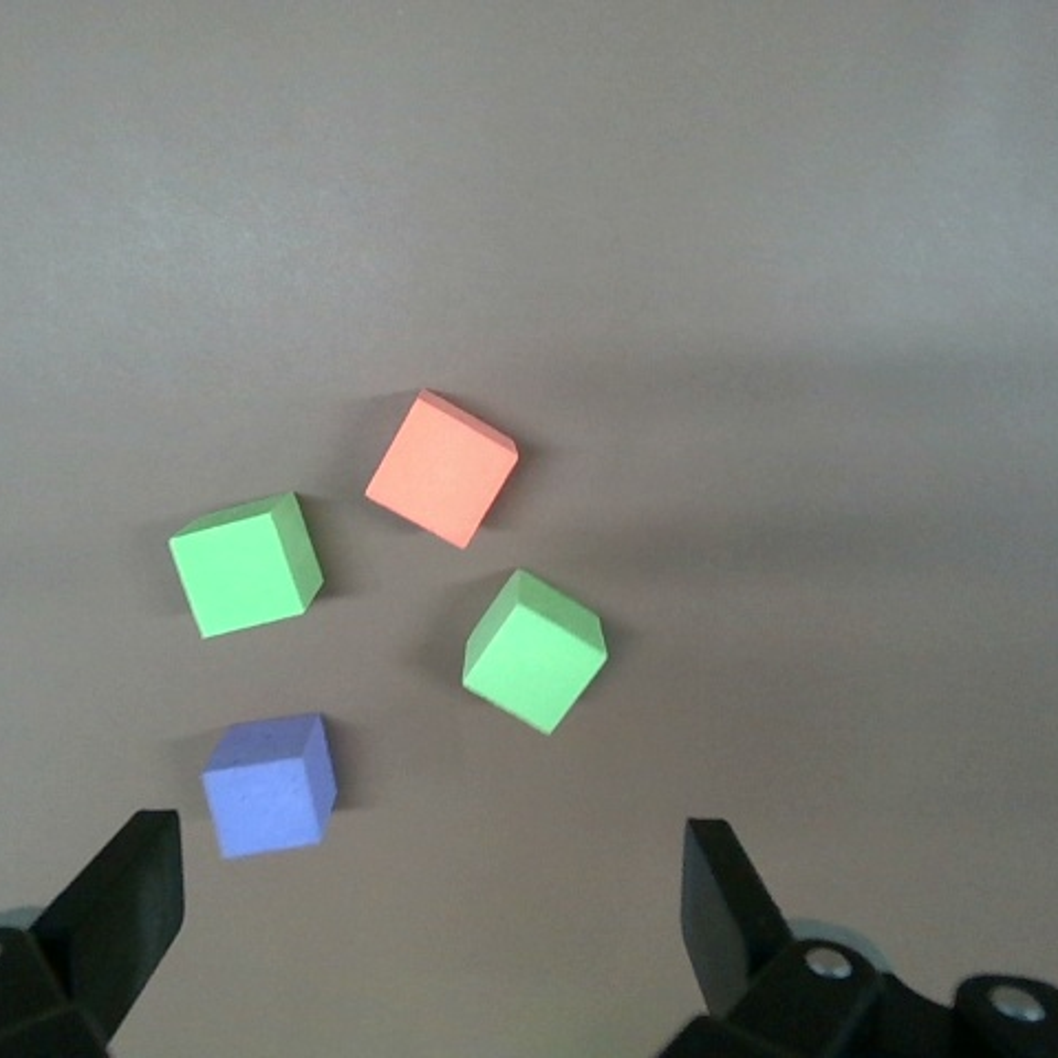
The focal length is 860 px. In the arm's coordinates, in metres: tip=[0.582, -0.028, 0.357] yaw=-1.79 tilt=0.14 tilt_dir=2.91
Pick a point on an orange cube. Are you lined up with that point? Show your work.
Orange cube: pixel (441, 468)
Where the gripper would land: (468, 527)
Gap right in the picture ≈ -0.012 m
Gap up in the picture ≈ 0.033 m
Picture right, in the arm's axes = (cos(yaw), sin(yaw)) = (cos(-1.79), sin(-1.79)) = (-0.217, -0.976)
Picture up, in the arm's axes = (-sin(yaw), cos(yaw)) = (0.976, -0.217)
Move = gap right * picture right + gap up * picture up = -0.012 * (-0.217, -0.976) + 0.033 * (0.976, -0.217) = (0.035, 0.005) m
New position = tip + move = (0.582, -0.028) + (0.035, 0.005) = (0.617, -0.023) m
Distance to move = sqrt(0.035^2 + 0.005^2) = 0.035 m
Lined up (within 0.02 m)? 0.035 >= 0.02, so no
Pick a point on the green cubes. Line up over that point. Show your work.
Green cubes: pixel (243, 565)
Where the gripper would land: (468, 527)
Gap right in the picture ≈ -0.121 m
Gap up in the picture ≈ -0.017 m
Picture right, in the arm's axes = (cos(yaw), sin(yaw)) = (cos(-1.79), sin(-1.79)) = (-0.217, -0.976)
Picture up, in the arm's axes = (-sin(yaw), cos(yaw)) = (0.976, -0.217)
Move = gap right * picture right + gap up * picture up = -0.121 * (-0.217, -0.976) + (-0.017) * (0.976, -0.217) = (0.010, 0.122) m
New position = tip + move = (0.582, -0.028) + (0.010, 0.122) = (0.592, 0.094) m
Distance to move = sqrt(0.010^2 + 0.122^2) = 0.122 m
Already lined up (within 0.02 m)? 0.122 >= 0.02, so no
